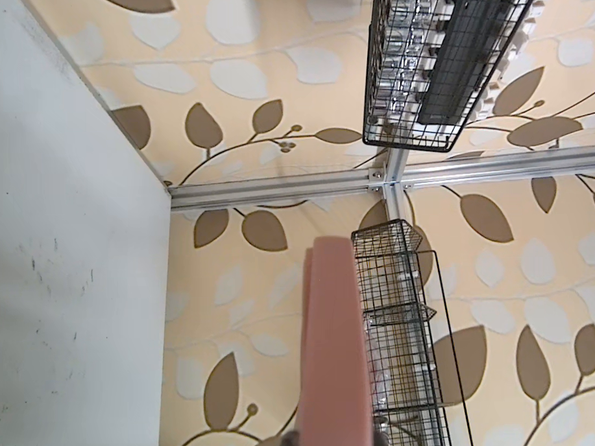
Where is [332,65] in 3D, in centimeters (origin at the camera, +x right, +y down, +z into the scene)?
(4.9, -19.7, 57.0)

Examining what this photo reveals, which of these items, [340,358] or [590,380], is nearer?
[340,358]

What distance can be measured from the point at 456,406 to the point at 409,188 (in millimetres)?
369

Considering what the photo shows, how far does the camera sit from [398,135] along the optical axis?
411 millimetres

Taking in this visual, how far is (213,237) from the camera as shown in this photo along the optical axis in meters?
0.833

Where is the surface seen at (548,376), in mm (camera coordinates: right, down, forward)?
(416, 236, 688)

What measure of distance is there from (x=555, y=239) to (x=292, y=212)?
1.629 ft

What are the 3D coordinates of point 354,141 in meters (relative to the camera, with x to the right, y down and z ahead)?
(0.101, -0.131, 0.735)

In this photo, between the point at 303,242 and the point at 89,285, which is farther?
the point at 303,242

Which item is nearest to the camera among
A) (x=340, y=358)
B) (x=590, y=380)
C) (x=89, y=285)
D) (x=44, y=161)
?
(x=340, y=358)

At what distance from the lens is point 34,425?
39.2cm

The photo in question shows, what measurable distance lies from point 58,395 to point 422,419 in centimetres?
48.9

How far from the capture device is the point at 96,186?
533 mm

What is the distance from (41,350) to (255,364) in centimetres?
38.8

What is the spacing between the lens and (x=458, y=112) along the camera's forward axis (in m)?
0.385

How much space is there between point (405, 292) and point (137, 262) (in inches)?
16.60

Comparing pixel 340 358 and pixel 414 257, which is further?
pixel 414 257

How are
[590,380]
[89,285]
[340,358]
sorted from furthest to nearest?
[590,380]
[89,285]
[340,358]

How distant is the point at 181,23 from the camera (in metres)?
0.499

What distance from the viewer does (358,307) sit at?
0.285ft

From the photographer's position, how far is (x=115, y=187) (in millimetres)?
579

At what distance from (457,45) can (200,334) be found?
615 mm

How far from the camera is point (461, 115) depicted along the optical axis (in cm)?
38.8
